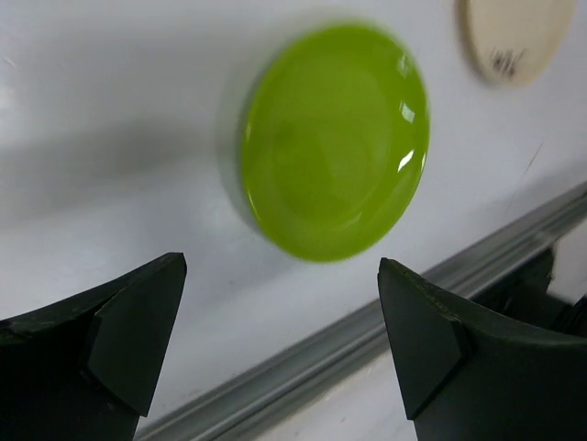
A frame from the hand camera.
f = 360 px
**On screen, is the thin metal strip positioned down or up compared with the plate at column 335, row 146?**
down

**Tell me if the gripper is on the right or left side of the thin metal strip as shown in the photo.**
right

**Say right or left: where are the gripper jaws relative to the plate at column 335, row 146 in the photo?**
left

